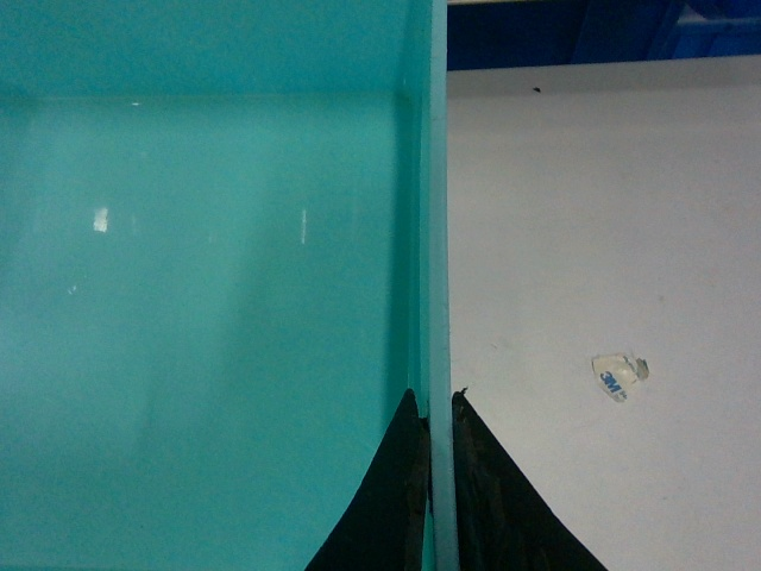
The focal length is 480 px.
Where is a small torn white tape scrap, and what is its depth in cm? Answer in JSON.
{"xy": [618, 375], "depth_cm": 26.5}
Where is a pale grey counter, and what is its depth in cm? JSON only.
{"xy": [595, 213], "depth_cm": 31.6}
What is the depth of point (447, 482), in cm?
7.7
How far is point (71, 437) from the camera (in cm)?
19.0
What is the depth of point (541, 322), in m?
0.280
